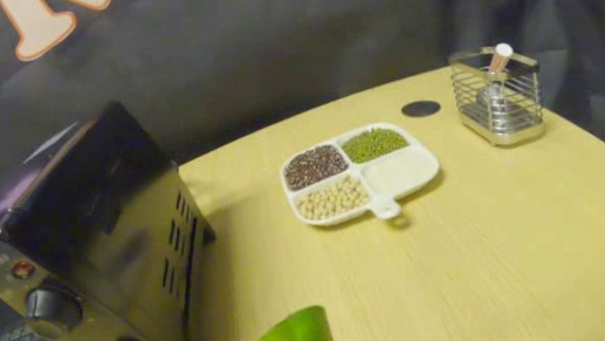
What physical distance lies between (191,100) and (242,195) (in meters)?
0.265

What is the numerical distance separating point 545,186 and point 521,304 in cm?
14.4

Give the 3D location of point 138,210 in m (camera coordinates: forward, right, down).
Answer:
(0.290, -0.132, 0.030)

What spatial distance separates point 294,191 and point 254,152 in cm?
16.3

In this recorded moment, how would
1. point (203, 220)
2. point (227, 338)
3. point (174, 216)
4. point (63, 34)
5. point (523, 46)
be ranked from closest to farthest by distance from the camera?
point (227, 338) → point (174, 216) → point (203, 220) → point (63, 34) → point (523, 46)

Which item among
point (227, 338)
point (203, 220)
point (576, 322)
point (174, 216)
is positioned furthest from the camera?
point (203, 220)

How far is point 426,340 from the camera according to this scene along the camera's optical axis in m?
0.227

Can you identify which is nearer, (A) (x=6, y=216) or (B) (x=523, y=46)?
(A) (x=6, y=216)

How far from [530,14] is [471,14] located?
0.477ft

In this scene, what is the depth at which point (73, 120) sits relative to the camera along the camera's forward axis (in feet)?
1.973

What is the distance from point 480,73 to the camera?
352 mm

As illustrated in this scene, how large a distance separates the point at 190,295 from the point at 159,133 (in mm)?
422

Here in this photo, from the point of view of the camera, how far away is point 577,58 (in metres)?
0.590

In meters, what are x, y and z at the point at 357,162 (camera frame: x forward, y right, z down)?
(0.413, 0.059, -0.011)

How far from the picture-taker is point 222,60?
59.2 centimetres

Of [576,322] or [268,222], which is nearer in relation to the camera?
[576,322]

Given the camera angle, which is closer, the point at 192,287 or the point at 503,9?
the point at 192,287

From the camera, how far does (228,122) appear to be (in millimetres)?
653

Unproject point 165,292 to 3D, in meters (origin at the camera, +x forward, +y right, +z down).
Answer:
(0.271, -0.108, 0.103)

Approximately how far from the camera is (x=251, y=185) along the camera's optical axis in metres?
0.470

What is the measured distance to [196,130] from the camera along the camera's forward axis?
653 mm

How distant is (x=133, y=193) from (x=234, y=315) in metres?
0.145

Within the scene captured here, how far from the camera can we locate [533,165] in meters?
0.335
